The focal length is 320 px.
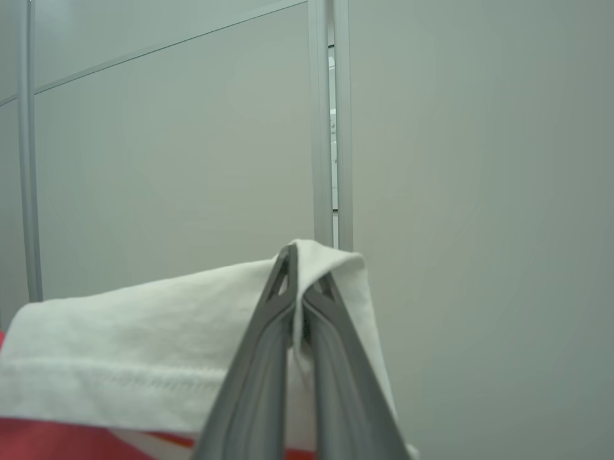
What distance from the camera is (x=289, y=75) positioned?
0.572m

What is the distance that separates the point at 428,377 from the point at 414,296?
13.4 centimetres

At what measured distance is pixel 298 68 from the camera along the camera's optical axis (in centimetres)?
56.5

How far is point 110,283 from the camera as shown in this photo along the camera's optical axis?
0.776 metres

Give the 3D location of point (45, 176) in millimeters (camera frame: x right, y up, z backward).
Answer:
(-766, 156, -859)

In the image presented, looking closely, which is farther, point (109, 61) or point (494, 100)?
point (109, 61)

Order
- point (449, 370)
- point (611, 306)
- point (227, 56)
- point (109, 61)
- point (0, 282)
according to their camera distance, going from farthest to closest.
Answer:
point (0, 282)
point (109, 61)
point (227, 56)
point (449, 370)
point (611, 306)

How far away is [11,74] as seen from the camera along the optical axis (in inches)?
35.18

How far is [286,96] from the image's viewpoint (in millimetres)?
577

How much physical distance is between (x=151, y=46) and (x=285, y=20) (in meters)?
0.341

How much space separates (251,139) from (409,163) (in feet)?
0.973

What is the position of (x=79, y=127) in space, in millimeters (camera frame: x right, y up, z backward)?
(-608, 275, -794)

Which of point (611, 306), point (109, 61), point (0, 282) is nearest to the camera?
point (611, 306)

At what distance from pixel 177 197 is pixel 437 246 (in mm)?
532

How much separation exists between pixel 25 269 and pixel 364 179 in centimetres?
106.0

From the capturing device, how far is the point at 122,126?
0.734m

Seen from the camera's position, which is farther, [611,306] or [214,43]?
[214,43]

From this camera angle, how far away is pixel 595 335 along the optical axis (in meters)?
0.433

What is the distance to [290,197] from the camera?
0.585 m

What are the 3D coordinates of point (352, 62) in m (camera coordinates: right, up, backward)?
(0.078, 0.285, -0.535)

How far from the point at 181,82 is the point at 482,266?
677mm

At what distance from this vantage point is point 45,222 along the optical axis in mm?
872

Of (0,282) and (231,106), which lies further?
(0,282)
